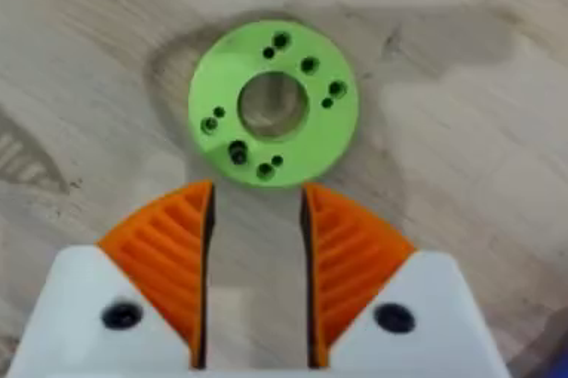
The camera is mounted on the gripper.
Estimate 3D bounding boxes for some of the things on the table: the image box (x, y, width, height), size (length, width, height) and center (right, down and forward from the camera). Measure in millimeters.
- green ring: [188, 21, 171, 166]; [86, 82, 20]; [-6, -45, 286] mm

